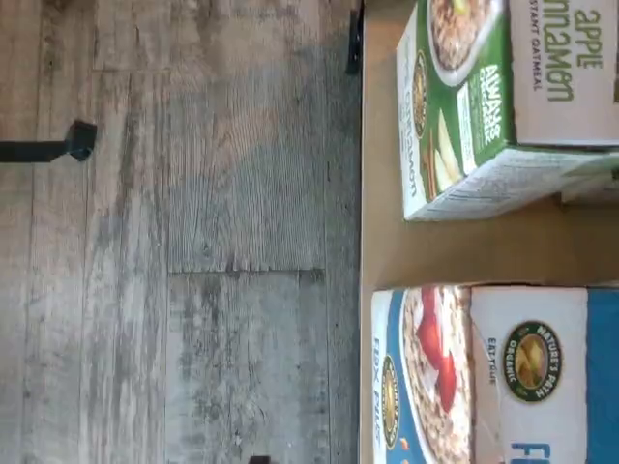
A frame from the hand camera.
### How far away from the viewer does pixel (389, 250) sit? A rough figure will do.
0.41 m

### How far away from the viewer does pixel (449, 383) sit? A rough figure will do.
0.23 m

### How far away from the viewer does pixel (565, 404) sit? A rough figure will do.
0.21 m

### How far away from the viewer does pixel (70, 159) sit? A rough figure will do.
0.50 m

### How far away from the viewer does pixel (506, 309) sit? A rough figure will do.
0.21 m

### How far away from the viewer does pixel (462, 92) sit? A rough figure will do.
0.25 m

